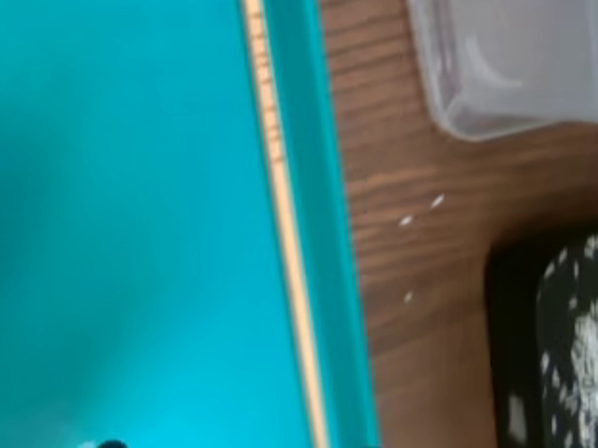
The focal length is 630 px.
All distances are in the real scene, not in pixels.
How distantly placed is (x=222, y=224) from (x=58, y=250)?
69 millimetres

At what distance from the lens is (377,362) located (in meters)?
0.317

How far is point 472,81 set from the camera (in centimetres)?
31.1

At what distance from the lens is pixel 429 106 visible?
1.000 feet

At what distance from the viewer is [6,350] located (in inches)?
9.39

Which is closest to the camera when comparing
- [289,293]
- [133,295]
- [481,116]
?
[133,295]

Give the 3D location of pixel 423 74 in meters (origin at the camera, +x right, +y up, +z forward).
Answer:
(0.057, 0.069, 0.300)

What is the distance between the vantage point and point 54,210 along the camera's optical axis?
24.0cm

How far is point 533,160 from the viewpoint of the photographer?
0.339 m

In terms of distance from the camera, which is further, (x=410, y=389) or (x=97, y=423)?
(x=410, y=389)

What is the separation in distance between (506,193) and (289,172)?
0.413ft

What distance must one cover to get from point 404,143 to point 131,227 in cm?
13.6

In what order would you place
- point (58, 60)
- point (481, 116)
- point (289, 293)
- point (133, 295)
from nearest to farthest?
point (58, 60) → point (133, 295) → point (289, 293) → point (481, 116)

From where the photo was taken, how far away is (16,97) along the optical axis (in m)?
0.229

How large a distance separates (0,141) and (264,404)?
6.41 inches

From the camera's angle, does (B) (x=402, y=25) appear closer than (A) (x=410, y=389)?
Yes

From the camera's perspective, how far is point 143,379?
264mm

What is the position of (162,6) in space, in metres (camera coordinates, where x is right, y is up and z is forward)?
(-0.054, 0.086, 0.247)

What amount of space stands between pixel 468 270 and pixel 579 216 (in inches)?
3.05

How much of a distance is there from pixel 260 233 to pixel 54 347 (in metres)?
0.099

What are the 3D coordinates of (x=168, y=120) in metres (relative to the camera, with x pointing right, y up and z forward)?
(-0.054, 0.042, 0.254)

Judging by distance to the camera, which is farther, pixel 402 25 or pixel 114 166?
pixel 402 25

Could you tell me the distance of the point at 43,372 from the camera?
0.245m
